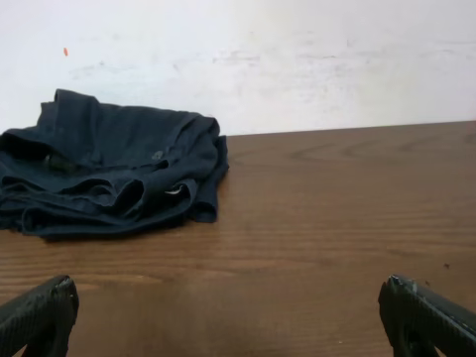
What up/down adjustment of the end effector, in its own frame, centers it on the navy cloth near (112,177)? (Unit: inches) Down by 3.1 inches.
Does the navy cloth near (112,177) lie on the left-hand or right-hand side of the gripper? Left.
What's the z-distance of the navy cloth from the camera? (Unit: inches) 13.7 inches.
